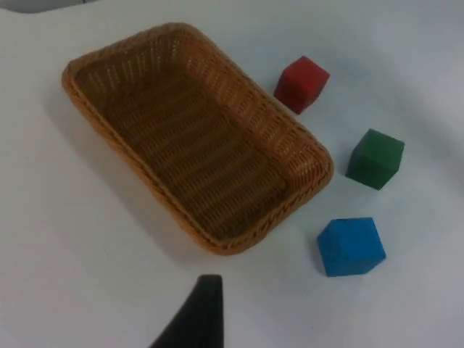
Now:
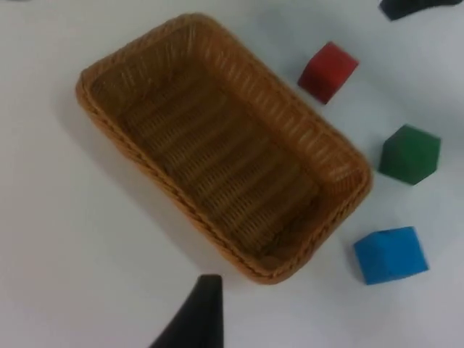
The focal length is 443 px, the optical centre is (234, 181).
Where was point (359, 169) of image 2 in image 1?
[321, 161]
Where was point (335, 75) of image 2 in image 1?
[306, 84]
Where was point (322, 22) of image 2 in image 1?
[302, 47]
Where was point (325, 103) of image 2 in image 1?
[298, 113]
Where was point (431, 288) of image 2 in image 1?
[393, 285]
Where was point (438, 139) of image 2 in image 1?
[401, 143]
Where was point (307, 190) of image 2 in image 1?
[274, 184]
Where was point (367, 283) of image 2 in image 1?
[327, 275]
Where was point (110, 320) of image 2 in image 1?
[70, 286]
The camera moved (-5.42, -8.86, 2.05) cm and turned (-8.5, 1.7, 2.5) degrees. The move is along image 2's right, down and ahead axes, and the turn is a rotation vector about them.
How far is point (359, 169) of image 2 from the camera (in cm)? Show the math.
Match in image 1: (321, 161)
Lens distortion: small
Without the rotation = (321, 161) rotated by (8.5, -1.7, -2.5) degrees = (306, 91)
Shift in y = 91 − 169 = -78 px
Pixels from centre = 91 − 181 = -90 px
Depth = (focal length × move down − pixels from centre × move ahead) ÷ shift = (443 × (-8.86) − (-90) × 2.05) ÷ (-78) = (-3924.98 − (-184.5)) ÷ (-78) = -3740.48 ÷ (-78) = 48.0 cm
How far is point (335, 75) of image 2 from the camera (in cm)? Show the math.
Match in image 1: (306, 84)
Lens distortion: small
Without the rotation = (306, 84) rotated by (8.5, -1.7, -2.5) degrees = (290, 10)
Shift in y = 10 − 75 = -65 px
Pixels from centre = 10 − 181 = -171 px
Depth = (focal length × move down − pixels from centre × move ahead) ÷ shift = (443 × (-8.86) − (-171) × 2.05) ÷ (-65) = (-3924.98 − (-350.55)) ÷ (-65) = -3574.43 ÷ (-65) = 55.0 cm
